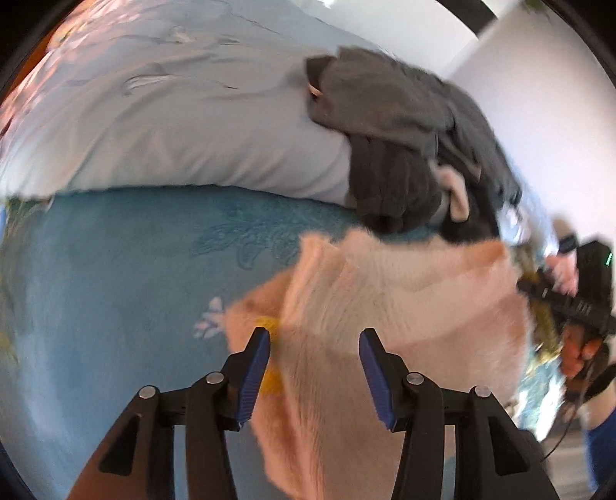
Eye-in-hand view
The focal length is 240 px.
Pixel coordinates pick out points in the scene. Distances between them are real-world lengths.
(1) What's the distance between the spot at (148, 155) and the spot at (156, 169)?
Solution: 0.015 m
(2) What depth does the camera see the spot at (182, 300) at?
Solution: 0.167 m
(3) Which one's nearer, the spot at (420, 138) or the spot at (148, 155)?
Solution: the spot at (148, 155)
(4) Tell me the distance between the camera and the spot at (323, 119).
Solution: 0.220 m
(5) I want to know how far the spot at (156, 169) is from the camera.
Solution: 0.153 m
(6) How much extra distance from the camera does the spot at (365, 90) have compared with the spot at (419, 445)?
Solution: 0.167 m
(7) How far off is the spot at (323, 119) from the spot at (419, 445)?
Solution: 0.274 m
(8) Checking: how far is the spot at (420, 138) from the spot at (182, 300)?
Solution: 0.306 m
